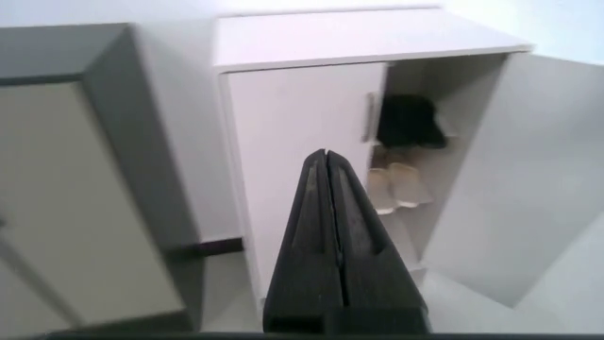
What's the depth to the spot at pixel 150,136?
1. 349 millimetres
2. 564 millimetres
2. 564 millimetres
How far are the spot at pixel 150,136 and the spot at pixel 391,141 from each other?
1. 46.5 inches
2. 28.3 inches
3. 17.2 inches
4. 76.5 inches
3. 17.2 inches
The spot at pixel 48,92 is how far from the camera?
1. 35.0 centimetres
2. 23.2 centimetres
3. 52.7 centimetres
1. 35.0 centimetres
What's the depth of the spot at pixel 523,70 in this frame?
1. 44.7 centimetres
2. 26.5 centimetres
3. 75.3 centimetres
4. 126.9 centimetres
1. 44.7 centimetres
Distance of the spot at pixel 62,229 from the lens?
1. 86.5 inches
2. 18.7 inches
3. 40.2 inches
2. 18.7 inches
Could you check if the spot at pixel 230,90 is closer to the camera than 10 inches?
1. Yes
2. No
2. No
